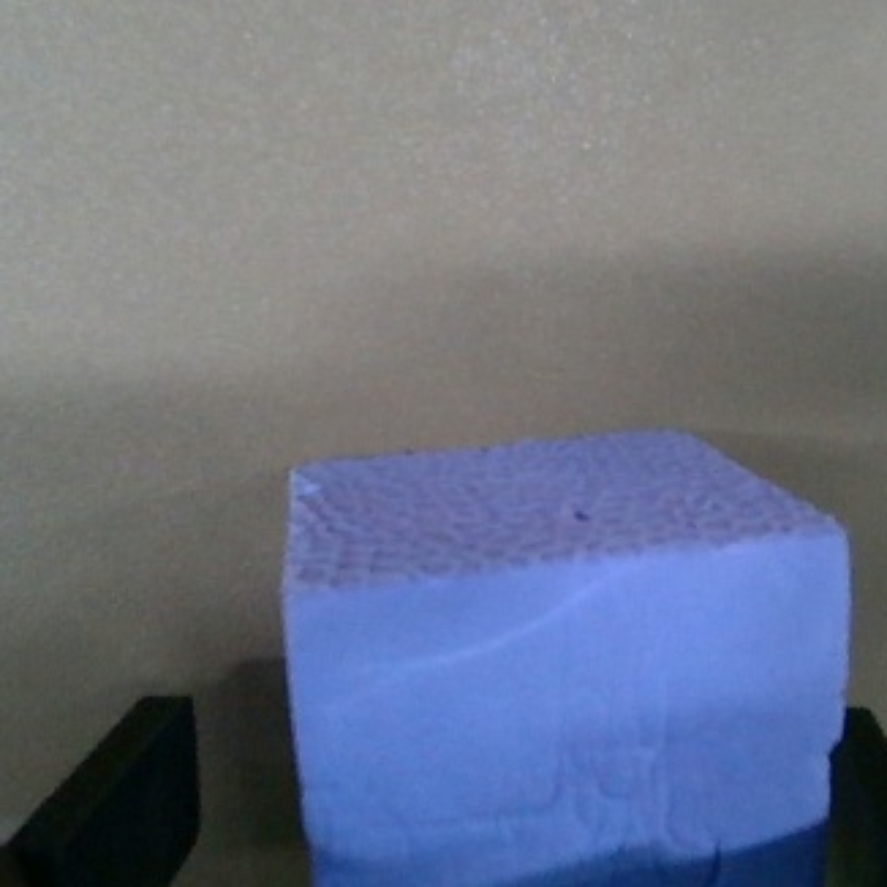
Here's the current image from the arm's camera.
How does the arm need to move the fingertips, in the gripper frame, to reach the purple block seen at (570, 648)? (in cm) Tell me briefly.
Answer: Move 1.0 cm right, 3.9 cm up and 5.6 cm back.
